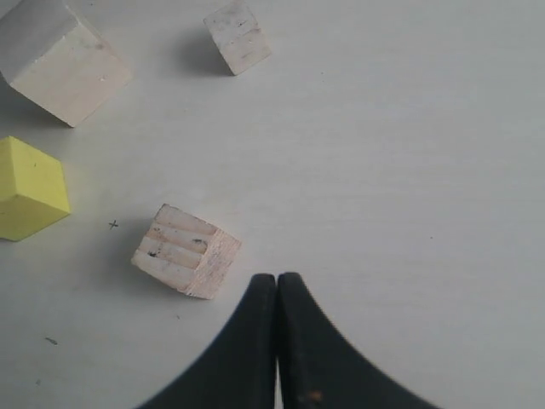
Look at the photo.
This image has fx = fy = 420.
Which direction, left or right from the camera's perspective, does the large cube located at column 55, row 60 travel if someone pushes it directly toward the smallest pale cube located at column 184, row 251?
right
Tracing a straight line with your finger from the smallest pale cube located at column 184, row 251 toward the large cube located at column 55, row 60, do you move left or right?
left
To drag a selection box from the center of the smallest pale cube located at column 184, row 251 to the center of the large cube located at column 55, row 60 in top-origin pixel coordinates, would the y displacement be negative or positive?
negative
